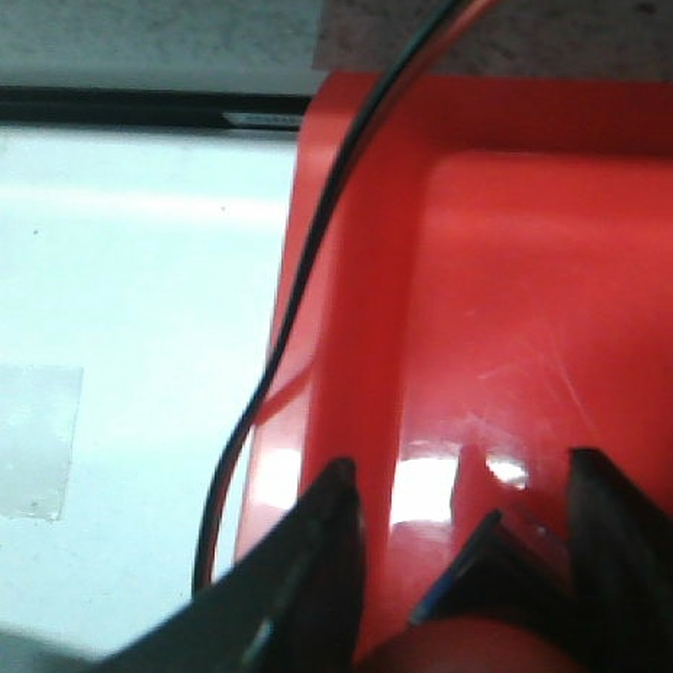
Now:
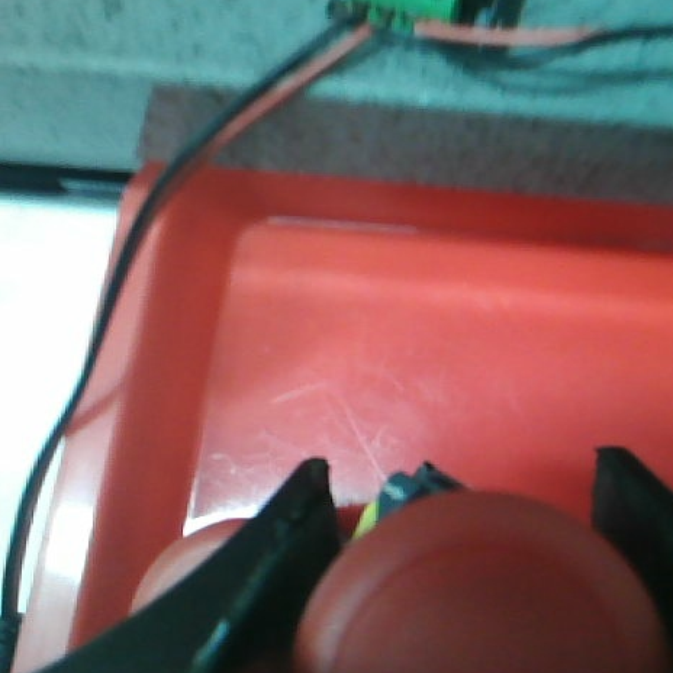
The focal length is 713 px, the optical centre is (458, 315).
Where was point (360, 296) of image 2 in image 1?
[582, 246]
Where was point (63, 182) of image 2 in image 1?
[226, 113]
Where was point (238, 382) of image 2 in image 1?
[438, 353]
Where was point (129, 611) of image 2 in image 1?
hidden
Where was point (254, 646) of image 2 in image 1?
on the gripper
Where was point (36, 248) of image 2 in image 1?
[203, 196]
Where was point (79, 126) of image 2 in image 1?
[257, 35]
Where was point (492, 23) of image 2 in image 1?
out of view
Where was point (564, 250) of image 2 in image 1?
out of view
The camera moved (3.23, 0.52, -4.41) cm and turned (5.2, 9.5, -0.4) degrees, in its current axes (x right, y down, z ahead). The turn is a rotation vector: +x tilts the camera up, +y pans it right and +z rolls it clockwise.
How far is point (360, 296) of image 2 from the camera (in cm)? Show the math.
Match in image 1: (582, 246)
Lens distortion: small
Corrected for the turn = (582, 246) rotated by (-5.2, -9.5, 0.4) degrees = (462, 312)
Disparity in x = 462 − 360 = 102 px
Pixels from centre = 462 − 458 = 4 px
Depth = (focal length × move right − pixels from centre × move ahead) / disparity = (713 × 3.23 − 4 × (-4.41)) / 102 = (2302.99 − (-17.64)) / 102 = 2320.63 / 102 = 22.8 cm
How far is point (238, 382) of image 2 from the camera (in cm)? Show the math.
Match in image 1: (438, 353)
Lens distortion: small
Corrected for the turn = (438, 353) rotated by (-5.2, -9.5, 0.4) degrees = (317, 419)
Disparity in x = 317 − 238 = 79 px
Pixels from centre = 317 − 458 = -141 px
Depth = (focal length × move right − pixels from centre × move ahead) / disparity = (713 × 3.23 − (-141) × (-4.41)) / 79 = (2302.99 − 621.81) / 79 = 1681.18 / 79 = 21.3 cm
